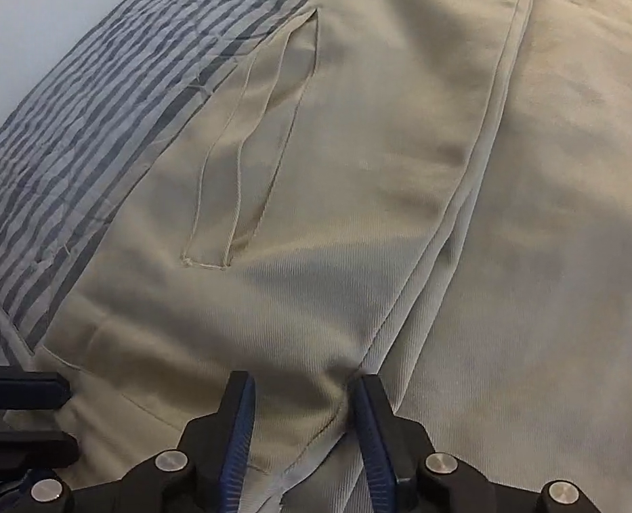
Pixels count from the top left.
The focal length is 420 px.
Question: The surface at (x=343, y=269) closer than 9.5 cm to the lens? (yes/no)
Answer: no

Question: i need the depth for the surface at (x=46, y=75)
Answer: 35.3 cm

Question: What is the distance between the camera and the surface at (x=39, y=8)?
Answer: 31.3 cm

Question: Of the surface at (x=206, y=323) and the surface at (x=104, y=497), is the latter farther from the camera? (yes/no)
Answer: no

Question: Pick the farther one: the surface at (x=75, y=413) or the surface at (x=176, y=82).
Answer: the surface at (x=176, y=82)

